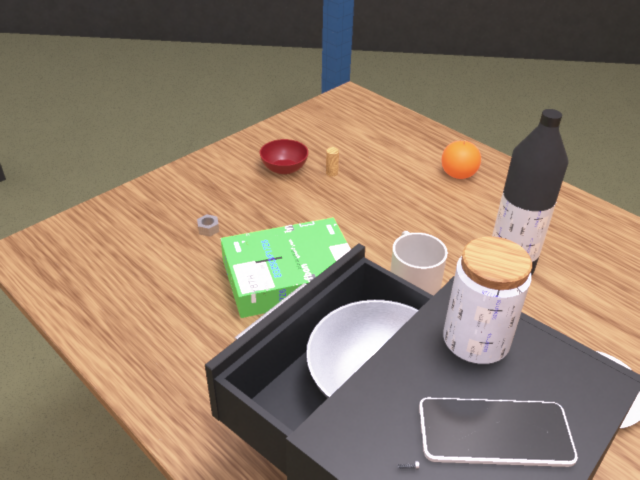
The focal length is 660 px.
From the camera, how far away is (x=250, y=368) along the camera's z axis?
78.6cm

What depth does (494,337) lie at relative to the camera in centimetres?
69.9

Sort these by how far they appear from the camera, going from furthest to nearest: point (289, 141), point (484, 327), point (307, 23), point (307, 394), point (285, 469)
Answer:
1. point (307, 23)
2. point (289, 141)
3. point (307, 394)
4. point (285, 469)
5. point (484, 327)

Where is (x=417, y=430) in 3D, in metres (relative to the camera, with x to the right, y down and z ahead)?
(0.098, 0.192, 0.666)

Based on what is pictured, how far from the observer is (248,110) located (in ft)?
11.062

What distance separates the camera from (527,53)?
388.1 centimetres

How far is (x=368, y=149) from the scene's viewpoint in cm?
150.4

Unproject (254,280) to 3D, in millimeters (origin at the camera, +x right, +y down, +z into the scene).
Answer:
(-108, 67, 1093)

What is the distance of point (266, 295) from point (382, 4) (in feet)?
10.066

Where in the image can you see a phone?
(496, 432)

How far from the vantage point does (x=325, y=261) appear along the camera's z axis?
3.714 feet

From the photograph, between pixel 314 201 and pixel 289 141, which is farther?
pixel 289 141

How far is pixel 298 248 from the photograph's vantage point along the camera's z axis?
3.795 feet

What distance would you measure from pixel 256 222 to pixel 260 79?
8.204ft

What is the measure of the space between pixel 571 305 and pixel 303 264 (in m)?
0.466

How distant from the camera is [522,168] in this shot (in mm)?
1047

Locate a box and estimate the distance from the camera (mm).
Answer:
(279, 261), 1130 mm

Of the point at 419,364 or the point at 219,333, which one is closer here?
the point at 419,364

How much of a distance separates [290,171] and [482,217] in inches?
15.99
